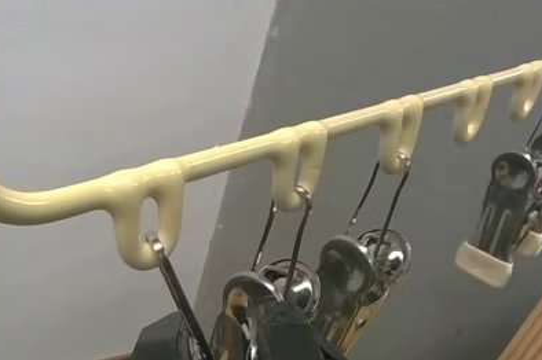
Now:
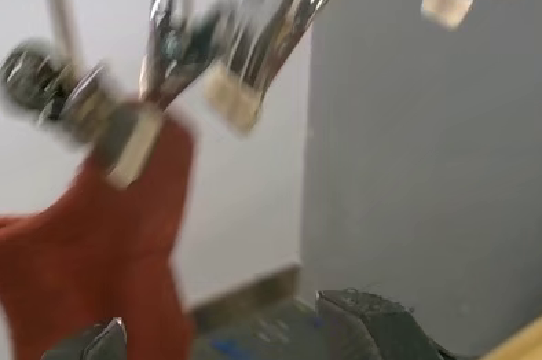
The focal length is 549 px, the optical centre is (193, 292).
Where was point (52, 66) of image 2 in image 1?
moved
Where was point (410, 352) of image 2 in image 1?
on the gripper
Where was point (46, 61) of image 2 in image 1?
moved
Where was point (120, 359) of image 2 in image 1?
on the gripper
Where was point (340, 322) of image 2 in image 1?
on the gripper
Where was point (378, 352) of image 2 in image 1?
on the gripper
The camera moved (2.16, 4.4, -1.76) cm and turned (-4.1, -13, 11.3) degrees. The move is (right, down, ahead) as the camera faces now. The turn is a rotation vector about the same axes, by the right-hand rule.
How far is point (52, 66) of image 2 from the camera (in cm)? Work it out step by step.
Match in image 1: it moved, so can't triangulate
Estimated depth ≈ 14.8 cm
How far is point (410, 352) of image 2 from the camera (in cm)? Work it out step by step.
Match in image 1: it moves with the camera, so can't triangulate
Estimated depth ≈ 7.4 cm
